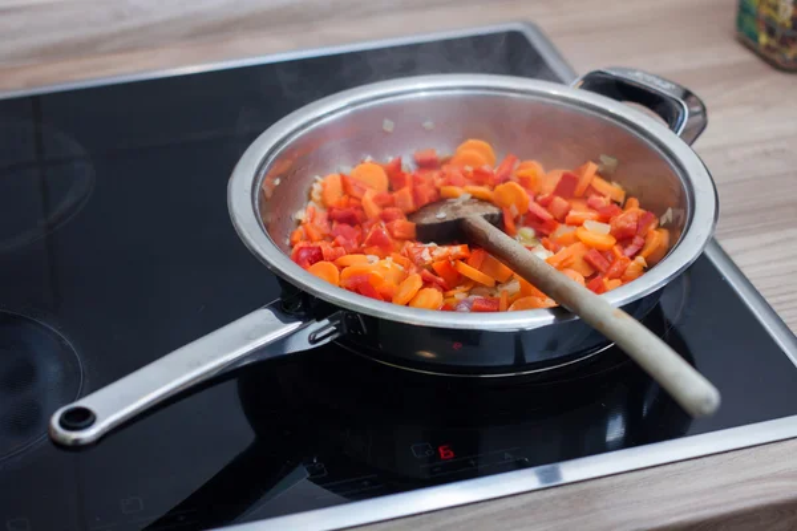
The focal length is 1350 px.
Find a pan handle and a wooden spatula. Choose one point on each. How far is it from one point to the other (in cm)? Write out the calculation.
Pan handle: pixel (190, 369), depth ≈ 67.5 cm
Wooden spatula: pixel (570, 298), depth ≈ 69.9 cm
Difference in the image plane ≈ 19.6 cm
Depth difference = 69.9 - 67.5 = 2.4 cm
Distance = √(difference in the image plane² + depth difference²) = √(19.6² + 2.4²) = 19.7 cm
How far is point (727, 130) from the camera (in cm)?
97.3
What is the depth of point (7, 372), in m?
0.777
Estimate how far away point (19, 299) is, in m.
0.832
